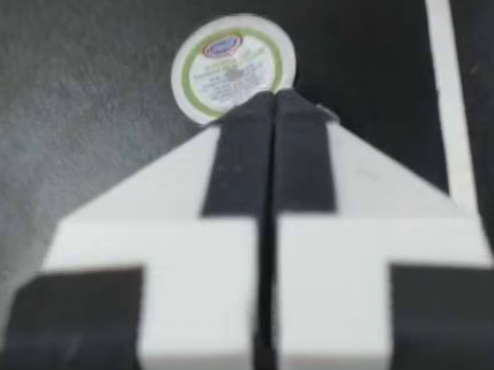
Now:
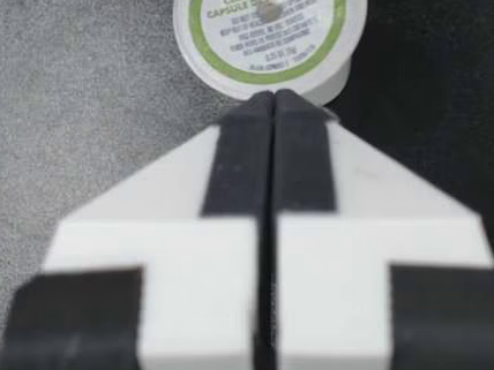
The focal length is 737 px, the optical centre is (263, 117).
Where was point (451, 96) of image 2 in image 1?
[365, 132]
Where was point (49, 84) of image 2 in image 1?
[78, 138]
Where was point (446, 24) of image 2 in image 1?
[360, 85]
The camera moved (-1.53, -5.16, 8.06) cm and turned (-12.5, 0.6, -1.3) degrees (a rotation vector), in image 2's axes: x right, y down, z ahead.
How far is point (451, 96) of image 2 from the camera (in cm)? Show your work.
In image 1: (365, 132)
Lens distortion: small
Without the rotation = (365, 132) rotated by (12.5, -0.6, 1.3) degrees = (360, -28)
Disparity in y = -28 - 96 = -124 px
Pixels from centre = -28 - 117 = -145 px
Depth = (focal length · move down - pixels from centre · move ahead) / disparity = (737 · (-5.16) - (-145) · 8.06) / (-124) = (-3802.92 - (-1168.7)) / (-124) = -2634.22 / (-124) = 21.2 cm
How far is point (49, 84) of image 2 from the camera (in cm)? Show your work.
In image 1: (78, 138)
Lens distortion: small
Without the rotation = (78, 138) rotated by (12.5, -0.6, 1.3) degrees = (68, -29)
Disparity in y = -29 - 84 = -113 px
Pixels from centre = -29 - 117 = -146 px
Depth = (focal length · move down - pixels from centre · move ahead) / disparity = (737 · (-5.16) - (-146) · 8.06) / (-113) = (-3802.92 - (-1176.76)) / (-113) = -2626.16 / (-113) = 23.2 cm
